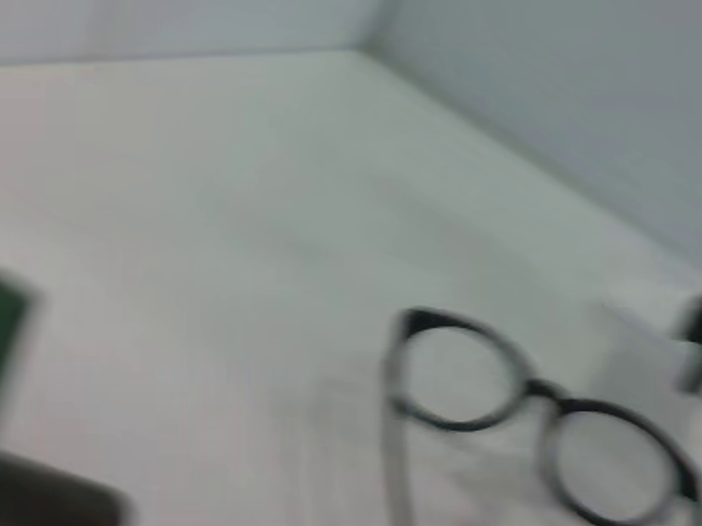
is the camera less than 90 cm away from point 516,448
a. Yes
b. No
a
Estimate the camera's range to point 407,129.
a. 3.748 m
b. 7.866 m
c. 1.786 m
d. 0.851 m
d
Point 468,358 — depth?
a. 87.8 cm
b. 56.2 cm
b
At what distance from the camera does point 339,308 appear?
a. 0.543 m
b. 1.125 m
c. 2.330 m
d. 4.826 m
a
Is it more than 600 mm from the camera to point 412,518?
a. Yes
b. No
b
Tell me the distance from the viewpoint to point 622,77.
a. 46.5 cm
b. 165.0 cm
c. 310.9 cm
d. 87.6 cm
d
